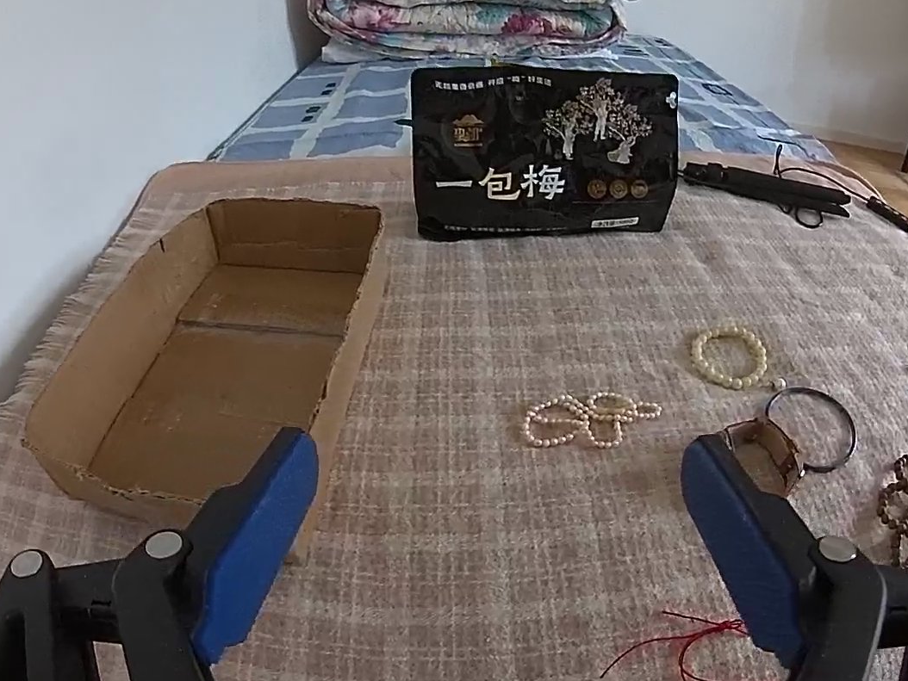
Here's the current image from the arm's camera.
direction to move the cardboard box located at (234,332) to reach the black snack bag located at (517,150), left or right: right
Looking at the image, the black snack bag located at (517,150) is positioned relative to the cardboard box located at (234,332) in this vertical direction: up.
